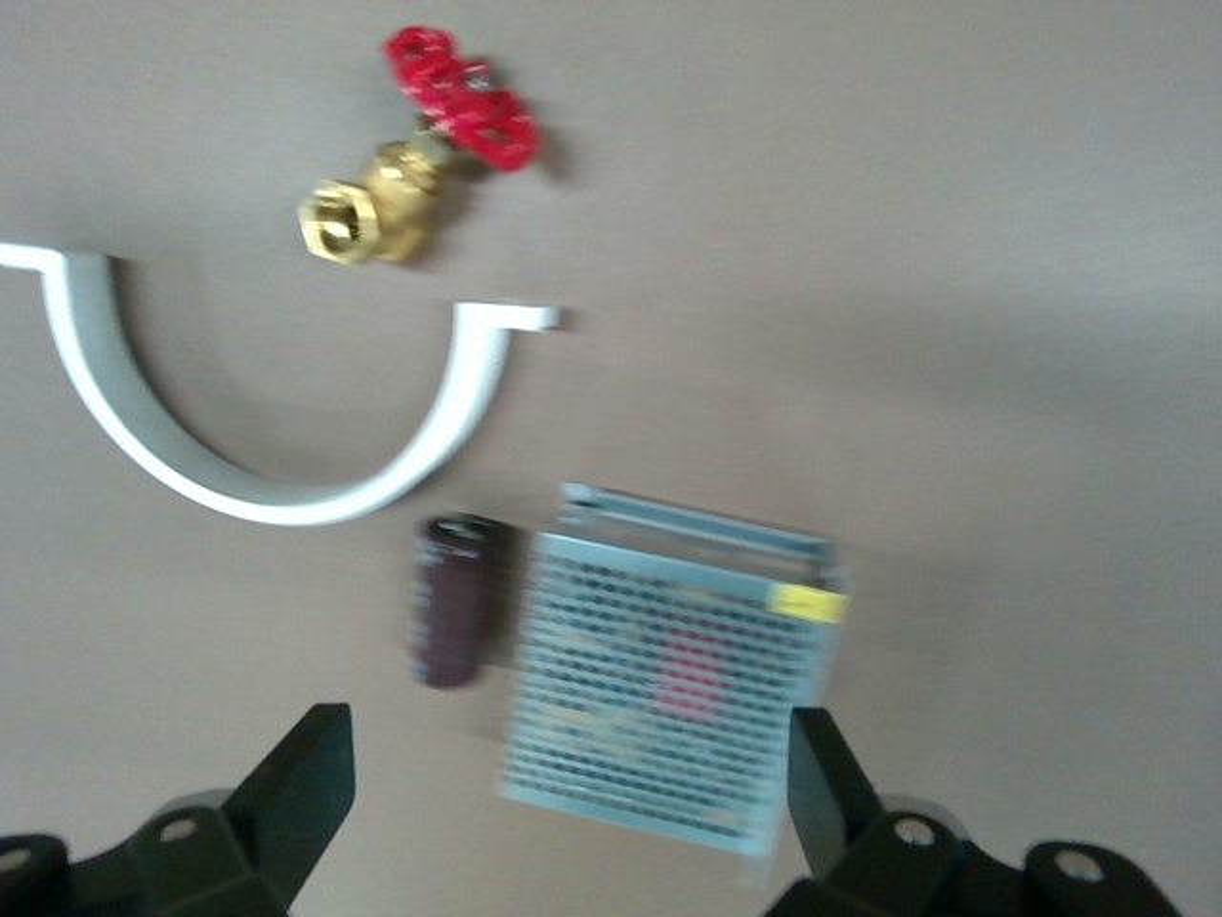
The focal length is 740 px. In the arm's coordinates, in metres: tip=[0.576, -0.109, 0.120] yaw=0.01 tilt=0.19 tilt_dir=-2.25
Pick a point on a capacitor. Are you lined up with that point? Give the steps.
Capacitor: pixel (464, 553)
Spot straight below the gripper: (617, 588)
Error right in the image ≈ -0.057 m
Error up in the image ≈ 0.008 m
Image right, in the arm's axes = (cos(yaw), sin(yaw)) = (cos(0.01), sin(0.01)) = (1.000, 0.010)
Image up, in the arm's axes = (-sin(yaw), cos(yaw)) = (-0.010, 1.000)
Move = error right * image right + error up * image up = -0.057 * (1.000, 0.010) + 0.008 * (-0.010, 1.000) = (-0.057, 0.007) m
Target = tip + move = (0.576, -0.109) + (-0.057, 0.007) = (0.519, -0.102) m
Length of the move = sqrt((-0.057)^2 + 0.007^2) = 0.057 m
Lined up (within 0.02 m)? 0.057 >= 0.02, so no
